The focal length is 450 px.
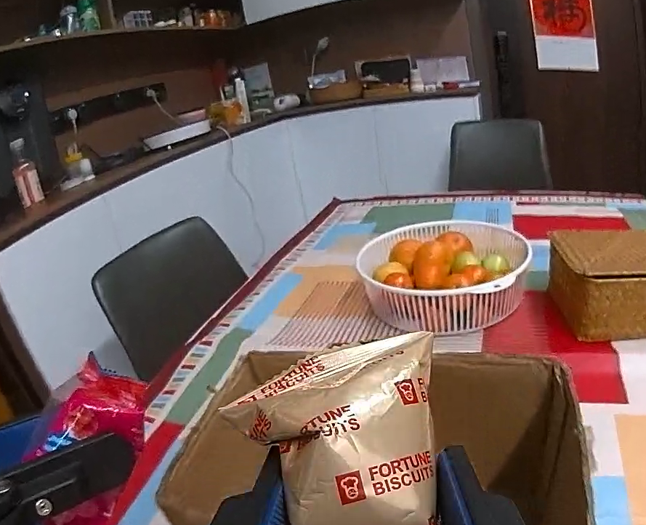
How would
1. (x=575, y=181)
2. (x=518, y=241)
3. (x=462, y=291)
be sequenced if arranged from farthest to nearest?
(x=575, y=181) → (x=518, y=241) → (x=462, y=291)

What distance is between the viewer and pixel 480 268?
0.59m

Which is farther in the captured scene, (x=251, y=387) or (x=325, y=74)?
(x=325, y=74)

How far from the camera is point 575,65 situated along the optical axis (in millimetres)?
1921

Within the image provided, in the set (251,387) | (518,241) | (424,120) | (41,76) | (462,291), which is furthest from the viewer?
(424,120)

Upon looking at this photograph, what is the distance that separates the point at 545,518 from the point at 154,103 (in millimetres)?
2047

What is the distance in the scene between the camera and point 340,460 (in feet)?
0.30

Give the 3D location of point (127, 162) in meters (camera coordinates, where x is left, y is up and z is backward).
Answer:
(0.701, 0.378, -1.483)

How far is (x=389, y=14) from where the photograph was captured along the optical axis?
198.9 cm

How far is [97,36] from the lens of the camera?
4.284 ft

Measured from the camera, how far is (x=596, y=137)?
79.95 inches

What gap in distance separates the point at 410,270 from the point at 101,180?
3.276 ft

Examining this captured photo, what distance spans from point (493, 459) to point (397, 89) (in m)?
1.96

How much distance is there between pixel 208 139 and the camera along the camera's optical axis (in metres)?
1.56

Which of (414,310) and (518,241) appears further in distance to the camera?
(518,241)

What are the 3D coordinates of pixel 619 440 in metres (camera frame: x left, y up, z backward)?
(-0.287, -0.163, -0.339)

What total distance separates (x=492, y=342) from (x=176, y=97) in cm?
194.6

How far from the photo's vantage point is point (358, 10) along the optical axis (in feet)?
6.65

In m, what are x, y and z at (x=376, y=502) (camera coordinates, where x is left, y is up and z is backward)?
(-0.011, -0.053, -0.089)

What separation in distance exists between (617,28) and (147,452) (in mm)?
2594

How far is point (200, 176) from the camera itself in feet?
4.96

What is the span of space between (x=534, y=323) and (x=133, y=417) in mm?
543

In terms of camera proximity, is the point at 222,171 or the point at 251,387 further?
the point at 222,171
